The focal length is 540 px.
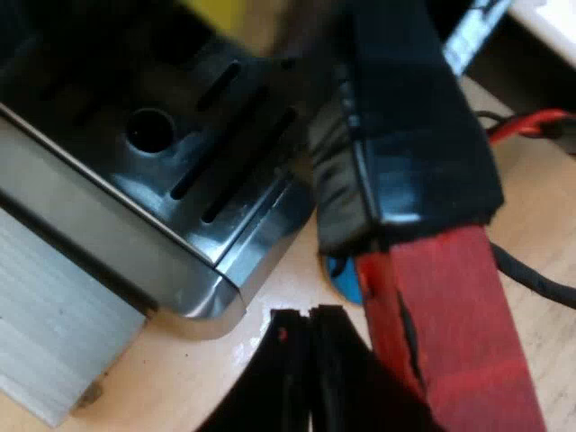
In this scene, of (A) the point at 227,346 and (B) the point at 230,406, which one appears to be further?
(A) the point at 227,346

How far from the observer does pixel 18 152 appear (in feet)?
0.692

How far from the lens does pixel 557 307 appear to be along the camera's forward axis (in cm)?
32.3

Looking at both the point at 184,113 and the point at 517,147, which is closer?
the point at 184,113

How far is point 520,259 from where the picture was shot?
0.324 meters

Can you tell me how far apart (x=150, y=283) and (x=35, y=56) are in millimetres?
101

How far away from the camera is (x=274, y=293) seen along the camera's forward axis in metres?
0.280

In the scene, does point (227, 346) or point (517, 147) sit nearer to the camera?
point (227, 346)

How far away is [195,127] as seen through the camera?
229mm

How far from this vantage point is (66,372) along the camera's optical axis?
0.660 ft

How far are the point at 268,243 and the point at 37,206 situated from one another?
9.1 cm

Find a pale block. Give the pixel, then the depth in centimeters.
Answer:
[54,333], 20.3 centimeters

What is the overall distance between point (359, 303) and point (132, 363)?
115mm

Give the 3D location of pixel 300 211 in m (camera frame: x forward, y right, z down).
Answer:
(0.237, 0.002, -0.008)

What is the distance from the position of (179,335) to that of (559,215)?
0.239m

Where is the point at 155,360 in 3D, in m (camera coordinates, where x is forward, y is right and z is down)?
(0.258, -0.066, 0.062)

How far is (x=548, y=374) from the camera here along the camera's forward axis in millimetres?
312

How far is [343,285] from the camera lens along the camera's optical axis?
0.279 m
